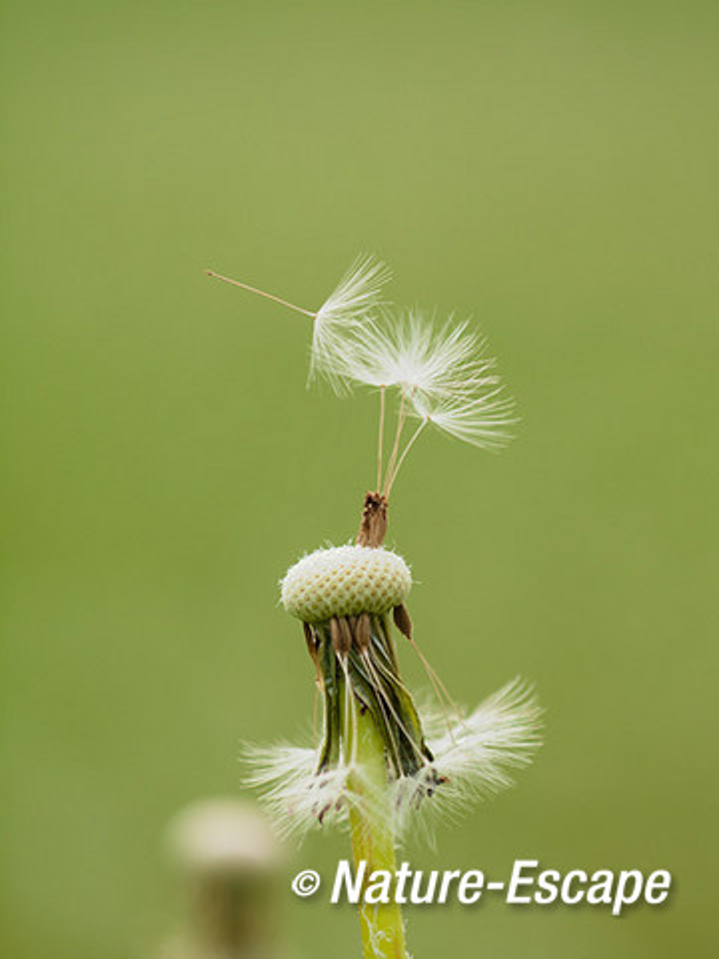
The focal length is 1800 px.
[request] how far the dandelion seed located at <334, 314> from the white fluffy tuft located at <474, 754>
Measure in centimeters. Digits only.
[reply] 3.3
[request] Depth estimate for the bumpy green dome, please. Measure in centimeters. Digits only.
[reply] 11.4
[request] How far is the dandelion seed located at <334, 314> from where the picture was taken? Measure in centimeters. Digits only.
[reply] 13.2
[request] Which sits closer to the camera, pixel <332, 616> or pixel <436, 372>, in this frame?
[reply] pixel <332, 616>
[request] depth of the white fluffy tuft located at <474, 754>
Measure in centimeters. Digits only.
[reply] 12.4
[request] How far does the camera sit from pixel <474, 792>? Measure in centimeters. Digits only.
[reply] 12.0
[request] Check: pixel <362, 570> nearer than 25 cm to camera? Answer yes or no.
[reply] yes
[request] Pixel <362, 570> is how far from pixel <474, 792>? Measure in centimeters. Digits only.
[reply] 1.8
